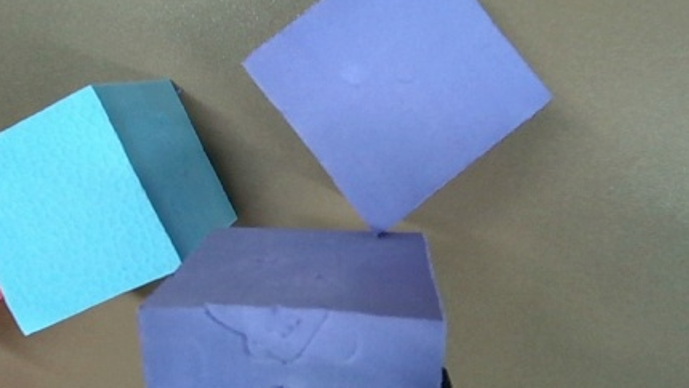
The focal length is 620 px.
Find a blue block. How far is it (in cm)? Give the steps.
Position in the image: (84, 204)
Opposite edges: (44, 109), (133, 288)
Size in pixels = sqrt((133 - 44)^2 + (288 - 109)^2) = 200 px
Real size: about 5.9 cm
Depth = focal length * real size / size in pixels = 620 * 5.9 / 200 = 18.3 cm
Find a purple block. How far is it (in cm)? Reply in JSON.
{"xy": [294, 343], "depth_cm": 12.0}
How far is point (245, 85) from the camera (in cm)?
23.4
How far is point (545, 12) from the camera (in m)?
0.22
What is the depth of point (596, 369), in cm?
24.3
